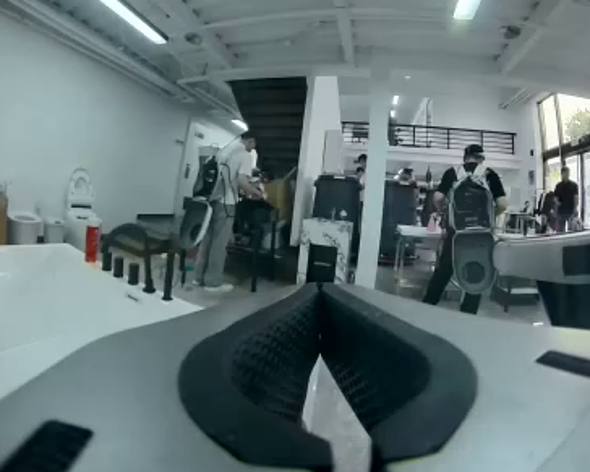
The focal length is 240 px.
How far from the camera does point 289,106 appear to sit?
178.71 inches

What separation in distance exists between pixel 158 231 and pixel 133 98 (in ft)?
9.000

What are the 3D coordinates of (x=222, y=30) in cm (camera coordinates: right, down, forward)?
(-121.5, -303.5, 281.6)

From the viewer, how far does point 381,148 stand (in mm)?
3187

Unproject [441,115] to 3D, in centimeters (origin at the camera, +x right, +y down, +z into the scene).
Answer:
(514.9, -395.7, 688.0)

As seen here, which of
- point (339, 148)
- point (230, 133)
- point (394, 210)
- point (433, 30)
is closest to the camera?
point (433, 30)

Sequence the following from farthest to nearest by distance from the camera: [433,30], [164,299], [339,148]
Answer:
[339,148] → [433,30] → [164,299]

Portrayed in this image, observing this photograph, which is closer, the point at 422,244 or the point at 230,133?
the point at 422,244

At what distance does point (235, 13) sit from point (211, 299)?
12.344ft

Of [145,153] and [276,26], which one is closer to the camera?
[276,26]

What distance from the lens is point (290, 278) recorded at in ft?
12.557

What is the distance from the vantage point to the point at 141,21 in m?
2.094

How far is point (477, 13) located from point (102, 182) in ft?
21.608

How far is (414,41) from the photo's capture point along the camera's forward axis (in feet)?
8.344

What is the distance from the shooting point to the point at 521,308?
9.184ft

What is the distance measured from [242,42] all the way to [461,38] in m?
3.477

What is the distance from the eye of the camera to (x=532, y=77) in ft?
7.472

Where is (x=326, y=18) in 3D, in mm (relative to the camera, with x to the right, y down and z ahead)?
(370, -2840, 2380)

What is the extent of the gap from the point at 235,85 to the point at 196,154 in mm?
2623

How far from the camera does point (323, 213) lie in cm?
384.5

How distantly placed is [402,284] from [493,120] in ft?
24.502

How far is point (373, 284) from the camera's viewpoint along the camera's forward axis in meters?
3.449

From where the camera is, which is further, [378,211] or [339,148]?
[339,148]
